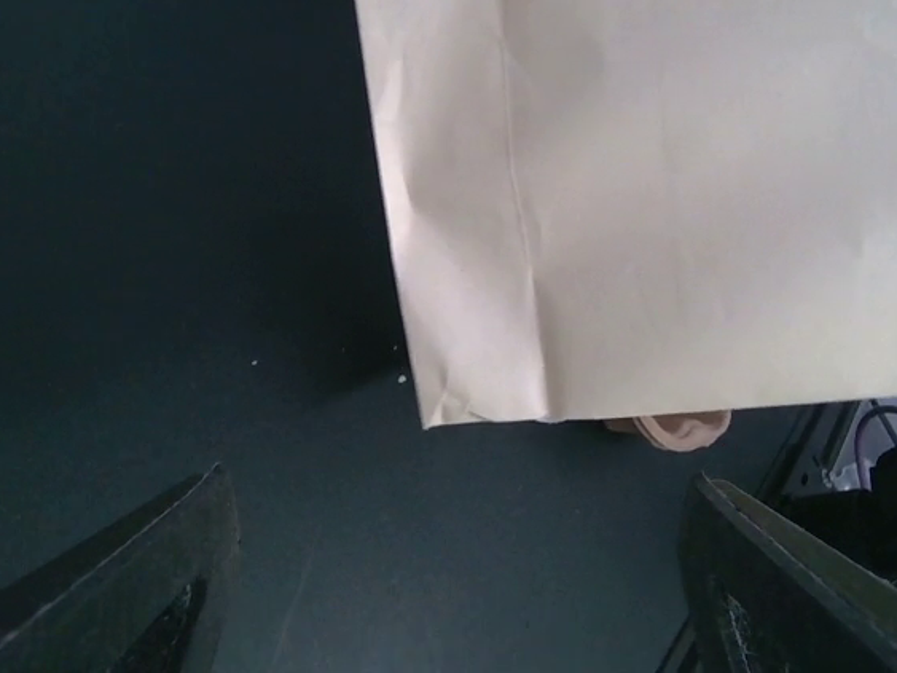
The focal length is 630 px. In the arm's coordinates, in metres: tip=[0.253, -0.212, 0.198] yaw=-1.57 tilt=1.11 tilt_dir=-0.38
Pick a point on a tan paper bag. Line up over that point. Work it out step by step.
Tan paper bag: pixel (668, 126)
Spot straight below the gripper: (155, 594)
Offset right in the picture ≈ 0.076 m
Offset up in the picture ≈ 0.125 m
Picture right, in the arm's axes = (cos(yaw), sin(yaw)) = (cos(-1.57), sin(-1.57)) = (0.001, -1.000)
Picture up, in the arm's axes = (-sin(yaw), cos(yaw)) = (1.000, 0.001)
Move = offset right × picture right + offset up × picture up = 0.076 × (0.001, -1.000) + 0.125 × (1.000, 0.001) = (0.125, -0.076) m
Goal = tip + move = (0.253, -0.212) + (0.125, -0.076) = (0.378, -0.288) m
Length of the move = √(0.125² + (-0.076)²) = 0.146 m
Already lined up (within 0.02 m)? 0.146 ≥ 0.02, so no
